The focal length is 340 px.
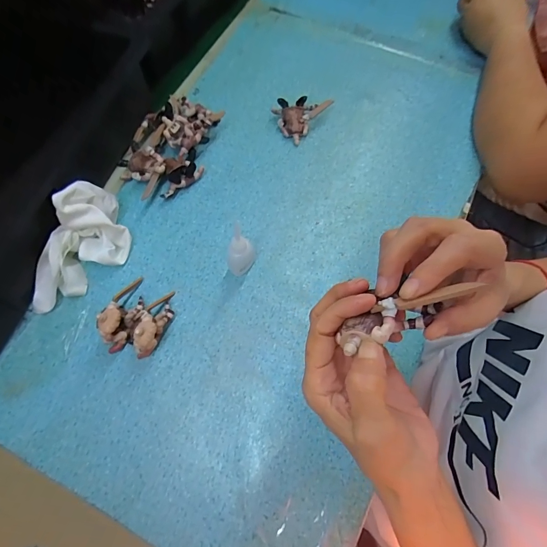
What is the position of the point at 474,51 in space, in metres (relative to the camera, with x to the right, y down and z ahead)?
(0.311, -0.344, 0.529)

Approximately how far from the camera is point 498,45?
0.487m

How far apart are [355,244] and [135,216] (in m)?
0.276

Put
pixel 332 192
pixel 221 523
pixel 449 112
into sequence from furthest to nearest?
pixel 449 112
pixel 332 192
pixel 221 523

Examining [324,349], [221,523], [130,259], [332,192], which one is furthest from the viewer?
[332,192]

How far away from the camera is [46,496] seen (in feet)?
0.983

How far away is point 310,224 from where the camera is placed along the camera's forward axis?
430 millimetres

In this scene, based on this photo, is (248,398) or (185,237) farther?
(185,237)

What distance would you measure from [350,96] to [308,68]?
8.5cm

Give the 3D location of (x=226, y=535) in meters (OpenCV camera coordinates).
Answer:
(-0.043, 0.240, 0.313)

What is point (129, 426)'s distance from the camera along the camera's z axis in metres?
0.347

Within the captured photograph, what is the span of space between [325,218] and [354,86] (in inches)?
8.91

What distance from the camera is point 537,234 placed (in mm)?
588

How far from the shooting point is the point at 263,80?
515mm

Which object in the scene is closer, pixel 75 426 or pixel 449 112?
pixel 75 426

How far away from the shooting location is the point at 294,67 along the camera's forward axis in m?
0.527

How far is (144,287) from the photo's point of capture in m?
0.396

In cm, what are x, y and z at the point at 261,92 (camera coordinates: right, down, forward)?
(-1.7, -26.9, 50.8)

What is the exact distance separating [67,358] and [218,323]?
16.5 centimetres

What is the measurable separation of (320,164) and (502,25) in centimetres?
33.5

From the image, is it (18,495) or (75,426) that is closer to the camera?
(18,495)

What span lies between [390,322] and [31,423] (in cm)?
36.7

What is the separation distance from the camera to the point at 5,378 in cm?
36.0
